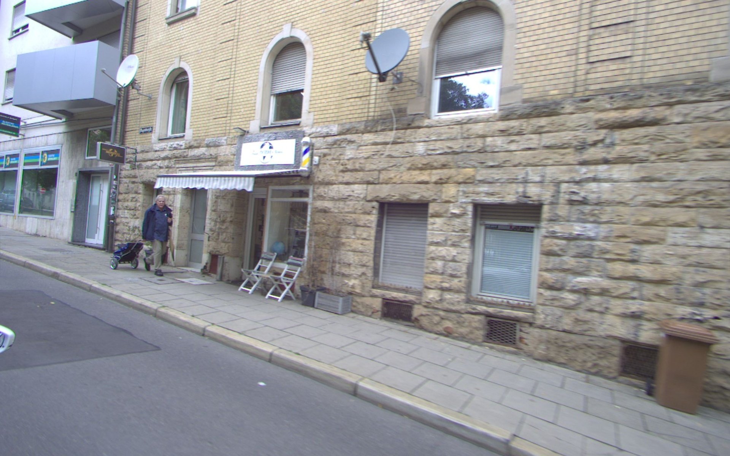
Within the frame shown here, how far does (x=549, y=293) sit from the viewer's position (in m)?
5.28

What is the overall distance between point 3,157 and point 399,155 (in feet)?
61.6

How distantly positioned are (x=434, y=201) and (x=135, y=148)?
9.54 meters

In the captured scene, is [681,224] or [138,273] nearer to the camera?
[681,224]

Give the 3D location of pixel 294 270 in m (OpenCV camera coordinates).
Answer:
(-1.50, 0.65, 7.78)

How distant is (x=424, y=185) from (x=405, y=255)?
4.21 ft

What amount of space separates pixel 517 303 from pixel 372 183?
10.3ft

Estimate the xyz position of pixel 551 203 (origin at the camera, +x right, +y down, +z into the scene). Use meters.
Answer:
(2.63, -0.48, 5.33)

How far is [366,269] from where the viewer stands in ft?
22.4

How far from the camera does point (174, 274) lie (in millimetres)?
8874

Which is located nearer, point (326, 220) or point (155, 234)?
point (326, 220)

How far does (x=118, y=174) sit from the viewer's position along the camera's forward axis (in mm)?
11474

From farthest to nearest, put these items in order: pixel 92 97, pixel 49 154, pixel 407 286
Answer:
pixel 49 154 > pixel 92 97 > pixel 407 286

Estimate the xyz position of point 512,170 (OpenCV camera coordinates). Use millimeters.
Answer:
(2182, -975, 5626)

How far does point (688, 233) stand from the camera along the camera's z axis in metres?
4.56

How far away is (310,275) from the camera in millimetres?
7178

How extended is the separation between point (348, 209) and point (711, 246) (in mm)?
5203

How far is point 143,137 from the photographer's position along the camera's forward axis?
1103 cm

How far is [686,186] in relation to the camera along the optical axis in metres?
4.59

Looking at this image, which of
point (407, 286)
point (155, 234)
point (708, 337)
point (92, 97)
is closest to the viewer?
point (708, 337)

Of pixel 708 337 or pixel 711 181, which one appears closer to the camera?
pixel 708 337

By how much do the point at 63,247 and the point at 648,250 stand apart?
14571mm

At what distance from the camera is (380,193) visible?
22.0 ft
